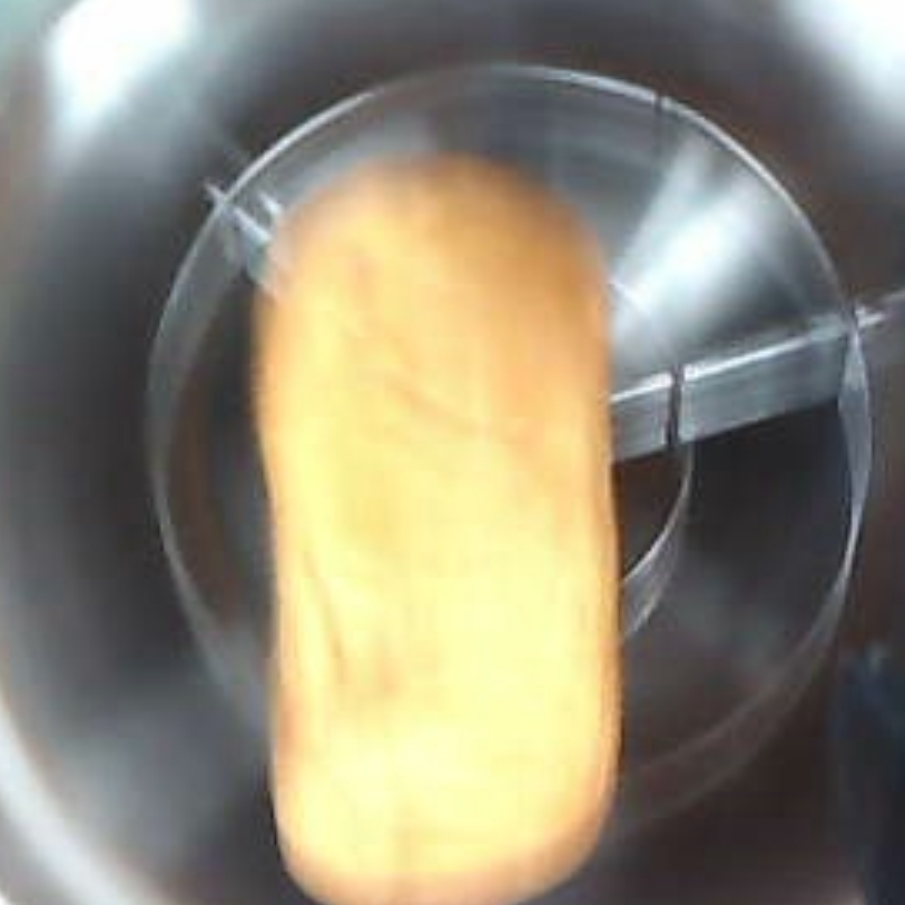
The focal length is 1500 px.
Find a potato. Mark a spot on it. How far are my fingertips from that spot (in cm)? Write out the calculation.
Where the fingertips would meet: at (369, 721), depth ≈ 12.3 cm
Potato: at (432, 315), depth ≈ 18.2 cm
Ahead = object depth - fingertip depth = 18.2 - 12.3 = 5.9 cm
Right of the fingertips ≈ 0.8 cm
Down from the fingertips ≈ -3.5 cm
Total distance = √(ahead² + right² + down²) = √(5.9² + 0.8² + (-3.5)²) = 6.9 cm
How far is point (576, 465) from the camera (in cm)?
18.1
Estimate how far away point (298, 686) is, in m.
0.19
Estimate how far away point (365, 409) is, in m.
0.18
